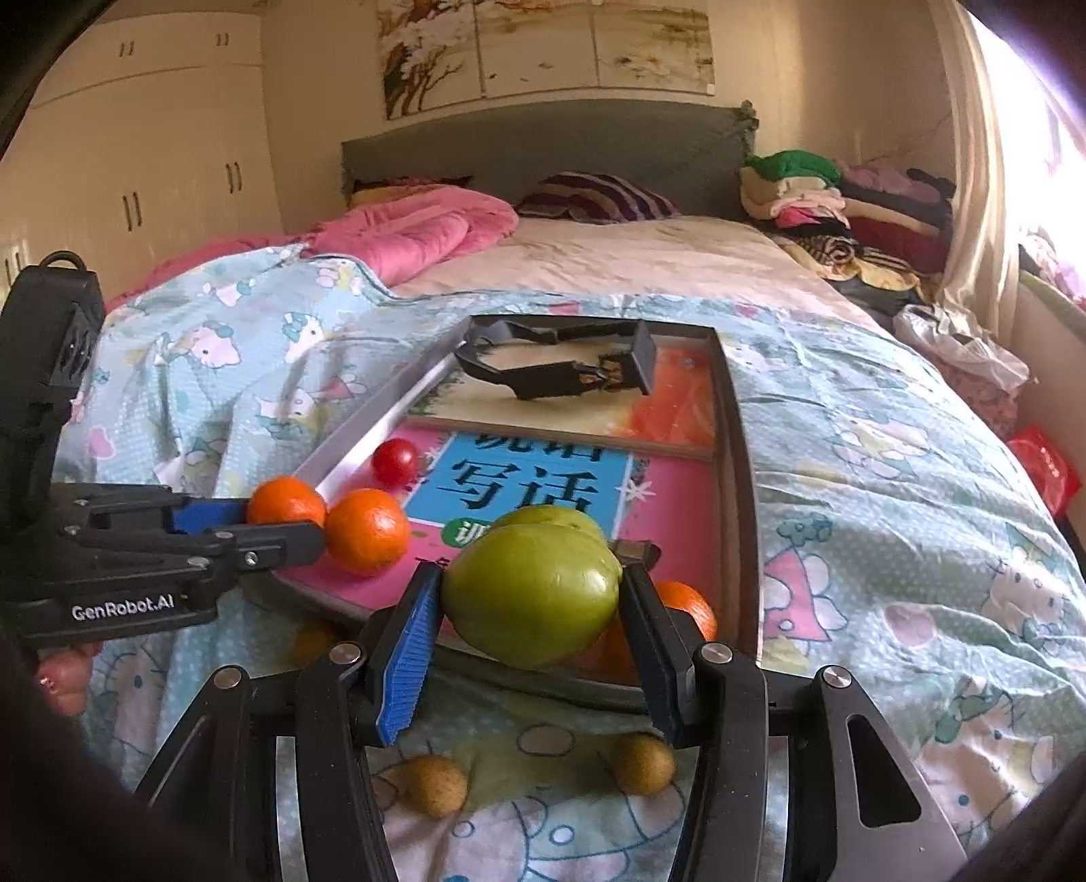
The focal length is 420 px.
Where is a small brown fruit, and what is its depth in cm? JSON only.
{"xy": [643, 764], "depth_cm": 10.6}
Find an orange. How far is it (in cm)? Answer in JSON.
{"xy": [367, 528], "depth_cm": 16.4}
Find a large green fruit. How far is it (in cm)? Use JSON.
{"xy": [529, 595], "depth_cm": 9.8}
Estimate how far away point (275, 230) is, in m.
2.123
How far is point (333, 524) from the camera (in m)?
0.163
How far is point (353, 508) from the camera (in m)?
0.166
